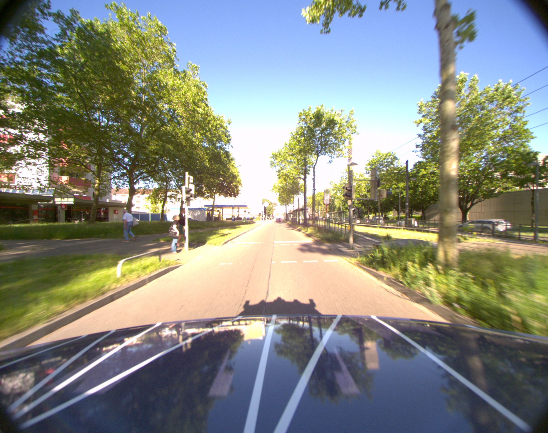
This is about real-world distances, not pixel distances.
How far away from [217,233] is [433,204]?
5382 centimetres

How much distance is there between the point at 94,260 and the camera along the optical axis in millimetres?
6179

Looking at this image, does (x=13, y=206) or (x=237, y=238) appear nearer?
(x=237, y=238)

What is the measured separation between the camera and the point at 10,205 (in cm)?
2292

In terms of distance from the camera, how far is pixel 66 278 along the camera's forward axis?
4.64 m

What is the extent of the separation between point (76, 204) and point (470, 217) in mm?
70607

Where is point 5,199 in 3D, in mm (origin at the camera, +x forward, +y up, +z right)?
(21053, 2143, -29478)

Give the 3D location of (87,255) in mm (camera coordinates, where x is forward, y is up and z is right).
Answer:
(7560, -1425, -7377)

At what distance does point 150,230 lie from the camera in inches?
627

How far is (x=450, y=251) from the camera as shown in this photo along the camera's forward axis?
369cm

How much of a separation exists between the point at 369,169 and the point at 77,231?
3287 cm

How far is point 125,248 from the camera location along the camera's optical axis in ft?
29.9

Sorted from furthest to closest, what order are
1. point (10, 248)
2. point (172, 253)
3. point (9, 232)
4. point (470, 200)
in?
1. point (470, 200)
2. point (9, 232)
3. point (10, 248)
4. point (172, 253)

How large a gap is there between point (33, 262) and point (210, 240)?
6976mm

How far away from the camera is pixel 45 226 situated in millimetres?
16611

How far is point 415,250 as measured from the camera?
538 centimetres

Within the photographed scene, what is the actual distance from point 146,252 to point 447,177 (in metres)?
10.1

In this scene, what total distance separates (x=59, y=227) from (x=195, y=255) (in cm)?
1714

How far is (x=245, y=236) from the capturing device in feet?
54.1

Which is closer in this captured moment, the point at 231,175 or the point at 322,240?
the point at 322,240

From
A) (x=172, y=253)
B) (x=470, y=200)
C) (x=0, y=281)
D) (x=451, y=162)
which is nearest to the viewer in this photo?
(x=451, y=162)

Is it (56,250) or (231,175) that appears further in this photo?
(231,175)

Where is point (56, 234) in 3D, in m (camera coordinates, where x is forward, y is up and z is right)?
(11.89, -0.98, -13.50)
